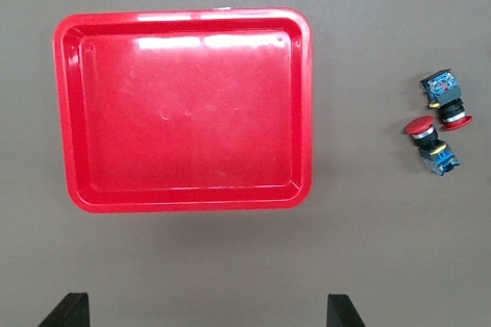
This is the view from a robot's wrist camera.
| pixel of the red tray | (185, 108) |
